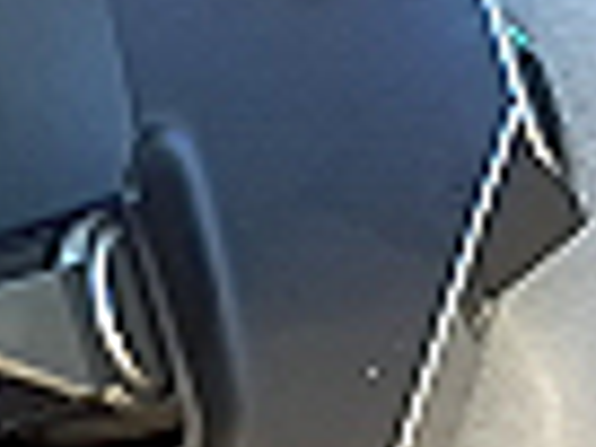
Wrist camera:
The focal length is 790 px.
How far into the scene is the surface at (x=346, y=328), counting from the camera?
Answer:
Approximately 484 millimetres
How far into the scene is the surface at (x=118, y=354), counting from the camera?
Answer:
Approximately 455 millimetres
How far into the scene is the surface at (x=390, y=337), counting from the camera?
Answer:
Approximately 476 millimetres
